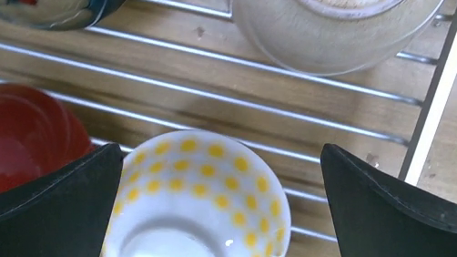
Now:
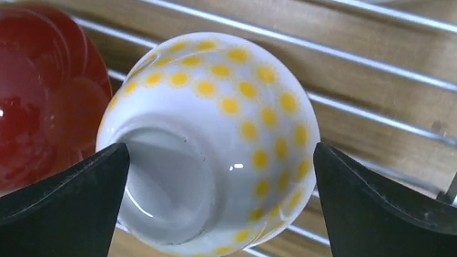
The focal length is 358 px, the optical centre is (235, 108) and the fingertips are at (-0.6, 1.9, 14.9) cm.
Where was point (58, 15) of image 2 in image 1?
[35, 93]
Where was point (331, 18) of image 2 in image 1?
[281, 79]
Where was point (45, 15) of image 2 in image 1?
[22, 96]
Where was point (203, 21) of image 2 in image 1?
[168, 89]
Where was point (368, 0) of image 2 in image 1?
[312, 74]
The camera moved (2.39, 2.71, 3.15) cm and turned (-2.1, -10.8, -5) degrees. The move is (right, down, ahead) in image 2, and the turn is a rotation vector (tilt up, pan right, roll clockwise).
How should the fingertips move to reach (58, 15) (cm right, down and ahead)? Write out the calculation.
In image 1: (35, 93)
Lens distortion: small
Corrected for the turn = (35, 93) rotated by (2.1, 10.8, 5) degrees = (118, 68)
Disparity in x = 118 - 58 = 60 px
Pixels from centre = 118 - 235 = -117 px
Depth = (focal length · move right - pixels from centre · move ahead) / disparity = (358 · 2.39 - (-117) · 3.15) / 60 = (855.62 - (-368.55)) / 60 = 1224.17 / 60 = 20.4 cm
Right of the camera = (x - centre x) · depth / focal length = (58 - 235) · 20.4 / 358 = -10.1 cm
Down from the camera = (y - centre y) · depth / focal length = (15 - 108) · 20.4 / 358 = -5.3 cm
Offset = (right, down, depth) - fingertips = (-10.1, -5.3, 20.4) - (-0.6, 1.9, 14.9) = (-9.5, -7.2, 5.5) cm
Would the fingertips close on that exact spot? no
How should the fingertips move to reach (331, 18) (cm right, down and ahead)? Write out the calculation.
In image 1: (281, 79)
Lens distortion: small
Corrected for the turn = (281, 79) rotated by (2.1, 10.8, 5) degrees = (355, 72)
Disparity in y = 72 - 18 = 54 px
Pixels from centre = 72 - 108 = -36 px
Depth = (focal length · move down - pixels from centre · move ahead) / disparity = (358 · 2.71 - (-36) · 3.15) / 54 = (970.18 - (-113.4)) / 54 = 1083.58 / 54 = 20.1 cm
Right of the camera = (x - centre x) · depth / focal length = (331 - 235) · 20.1 / 358 = 5.4 cm
Down from the camera = (y - centre y) · depth / focal length = (18 - 108) · 20.1 / 358 = -5.1 cm
Offset = (right, down, depth) - fingertips = (5.4, -5.1, 20.1) - (-0.6, 1.9, 14.9) = (6.0, -7.0, 5.2) cm
Would the fingertips close on that exact spot? no
